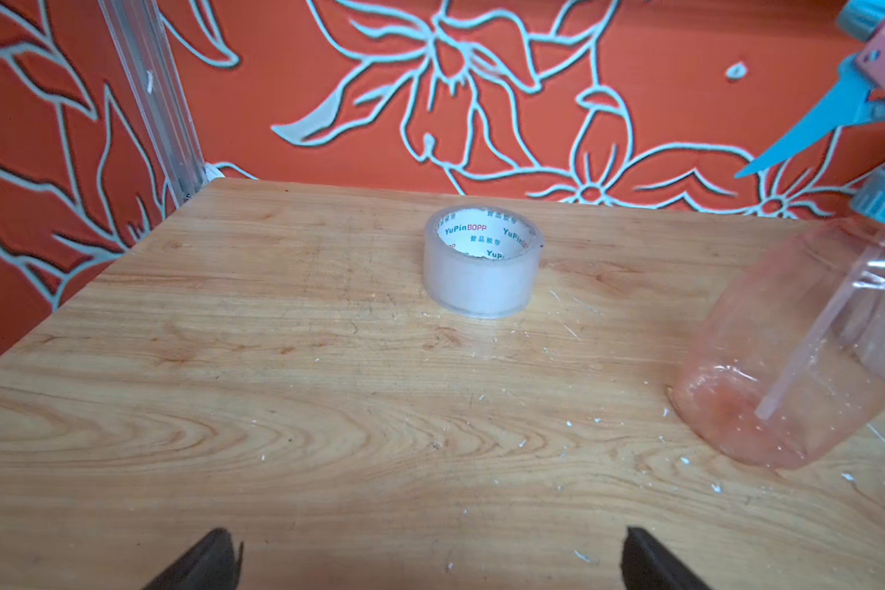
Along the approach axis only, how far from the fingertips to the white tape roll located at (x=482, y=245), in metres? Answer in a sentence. The axial distance from the jaws to the white tape roll located at (x=482, y=245) is 0.277 metres.
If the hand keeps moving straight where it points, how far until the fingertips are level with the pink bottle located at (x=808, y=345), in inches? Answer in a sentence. In the gripper's forward direction, the gap from the tips to the pink bottle located at (x=808, y=345) measures 3.6 inches.
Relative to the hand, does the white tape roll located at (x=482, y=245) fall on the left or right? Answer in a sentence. To center on the white tape roll located at (x=482, y=245), the arm must translate right.
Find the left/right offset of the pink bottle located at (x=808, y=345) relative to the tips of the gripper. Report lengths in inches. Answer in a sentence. With respect to the gripper tips, the lateral displacement of the pink bottle located at (x=808, y=345) is 6.8 inches right.
